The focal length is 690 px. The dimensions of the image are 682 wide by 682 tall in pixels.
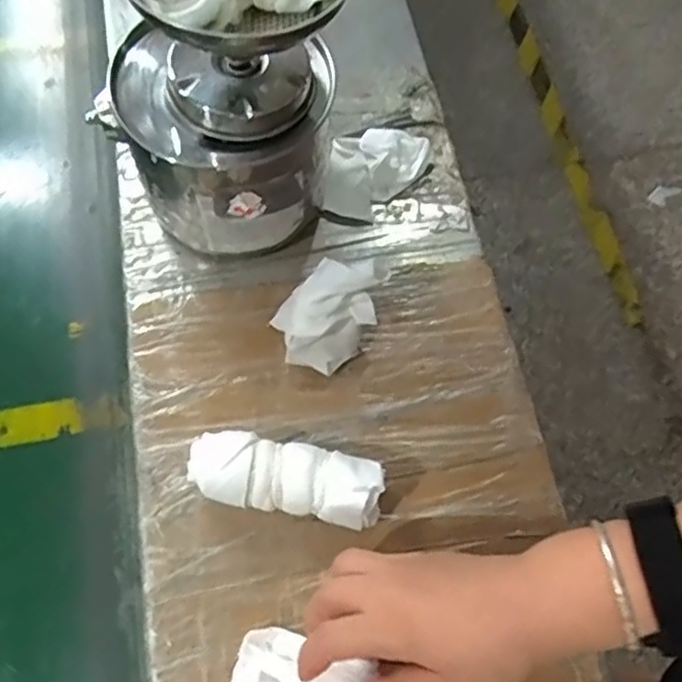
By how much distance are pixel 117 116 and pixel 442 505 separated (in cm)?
31.7

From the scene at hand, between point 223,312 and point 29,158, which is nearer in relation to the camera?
point 223,312

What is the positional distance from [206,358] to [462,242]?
214 millimetres

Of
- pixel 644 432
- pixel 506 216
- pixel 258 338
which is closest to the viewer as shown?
pixel 258 338

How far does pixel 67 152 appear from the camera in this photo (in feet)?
1.906

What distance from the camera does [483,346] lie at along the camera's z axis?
49.2 centimetres

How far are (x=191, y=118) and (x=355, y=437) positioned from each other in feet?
0.751

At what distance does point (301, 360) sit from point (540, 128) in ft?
4.406

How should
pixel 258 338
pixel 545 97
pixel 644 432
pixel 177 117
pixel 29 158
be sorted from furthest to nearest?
1. pixel 545 97
2. pixel 644 432
3. pixel 29 158
4. pixel 258 338
5. pixel 177 117

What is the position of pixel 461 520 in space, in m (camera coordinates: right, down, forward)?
(0.077, 0.115, 0.439)

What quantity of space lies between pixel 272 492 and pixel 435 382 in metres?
0.140

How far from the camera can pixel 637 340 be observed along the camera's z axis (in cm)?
134.2

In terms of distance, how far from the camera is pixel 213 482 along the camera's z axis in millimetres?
410

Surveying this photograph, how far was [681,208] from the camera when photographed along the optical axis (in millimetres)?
1510

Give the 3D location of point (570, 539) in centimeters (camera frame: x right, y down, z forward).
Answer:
(11.5, 10.0, 34.5)

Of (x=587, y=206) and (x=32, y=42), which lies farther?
(x=587, y=206)

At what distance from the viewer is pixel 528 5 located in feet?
6.426

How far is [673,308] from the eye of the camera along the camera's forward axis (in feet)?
4.663

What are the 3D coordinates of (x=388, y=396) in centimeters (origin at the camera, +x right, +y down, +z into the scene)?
(3.2, 3.8, 47.0)

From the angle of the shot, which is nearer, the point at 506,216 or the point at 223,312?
the point at 223,312

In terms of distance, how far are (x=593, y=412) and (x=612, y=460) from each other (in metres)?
0.093

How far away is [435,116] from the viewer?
0.570 metres

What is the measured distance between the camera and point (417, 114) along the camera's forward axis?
58.1 cm
